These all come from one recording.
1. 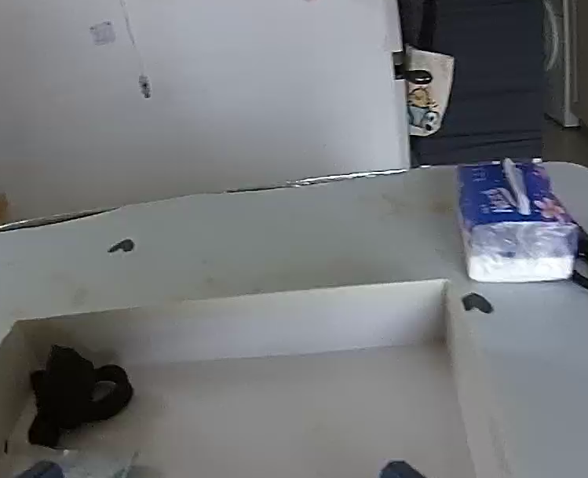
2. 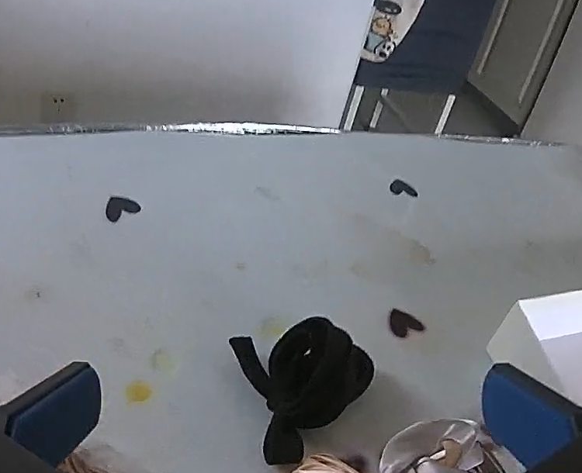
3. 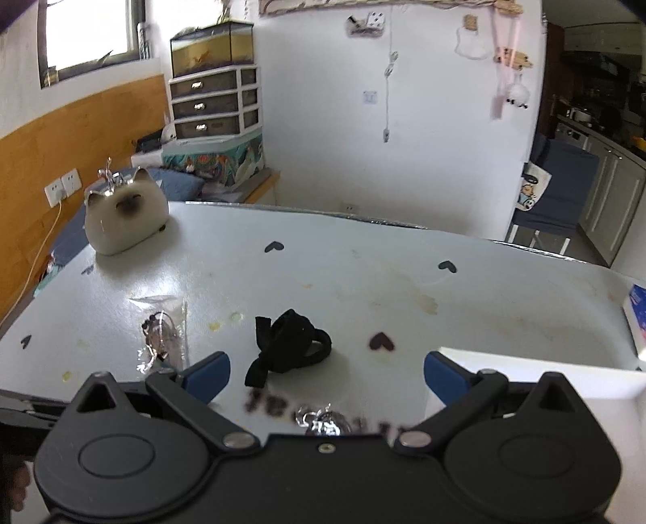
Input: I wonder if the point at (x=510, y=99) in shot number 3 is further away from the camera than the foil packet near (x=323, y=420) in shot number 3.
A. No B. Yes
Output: B
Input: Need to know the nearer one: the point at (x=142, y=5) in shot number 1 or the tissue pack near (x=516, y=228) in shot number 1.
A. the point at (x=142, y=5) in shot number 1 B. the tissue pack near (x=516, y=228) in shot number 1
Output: B
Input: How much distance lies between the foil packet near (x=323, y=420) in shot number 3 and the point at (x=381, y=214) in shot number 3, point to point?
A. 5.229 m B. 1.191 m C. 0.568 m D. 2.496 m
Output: B
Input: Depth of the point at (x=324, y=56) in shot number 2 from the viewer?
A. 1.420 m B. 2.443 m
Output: A
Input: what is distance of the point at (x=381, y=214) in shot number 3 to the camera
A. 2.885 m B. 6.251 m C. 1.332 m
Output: C
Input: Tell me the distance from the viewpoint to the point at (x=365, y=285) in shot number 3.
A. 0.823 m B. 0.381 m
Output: B
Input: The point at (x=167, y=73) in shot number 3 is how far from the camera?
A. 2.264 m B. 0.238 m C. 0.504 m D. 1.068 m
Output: D
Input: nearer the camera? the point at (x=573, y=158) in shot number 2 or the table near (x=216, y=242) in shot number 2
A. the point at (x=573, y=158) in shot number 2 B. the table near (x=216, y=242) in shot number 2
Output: B
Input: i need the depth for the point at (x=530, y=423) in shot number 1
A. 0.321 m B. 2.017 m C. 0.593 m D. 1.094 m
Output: A
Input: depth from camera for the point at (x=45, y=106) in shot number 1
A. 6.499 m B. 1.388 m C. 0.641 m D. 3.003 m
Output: B
